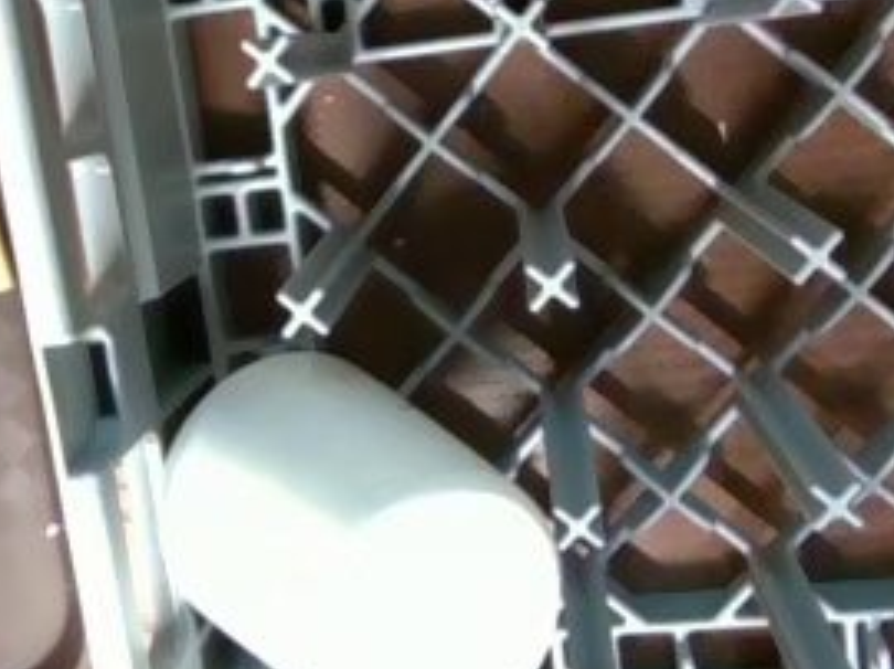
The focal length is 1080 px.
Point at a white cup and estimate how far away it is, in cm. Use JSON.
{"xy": [359, 551], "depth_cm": 21.3}
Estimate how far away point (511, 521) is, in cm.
22.1
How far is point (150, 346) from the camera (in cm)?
27.8
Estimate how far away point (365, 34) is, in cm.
30.3
